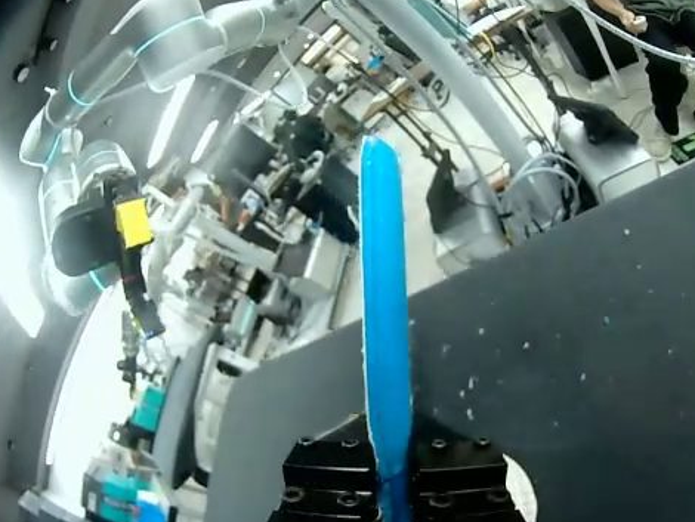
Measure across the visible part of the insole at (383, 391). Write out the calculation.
Real size ≈ 1.3 cm
Edge pixels: (366, 393), (410, 390)
Size in pixels = √((410 − 366)² + (393 − 390)²) = 44 px
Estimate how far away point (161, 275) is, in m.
1.103
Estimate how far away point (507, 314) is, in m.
0.206
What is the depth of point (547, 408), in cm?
15.4
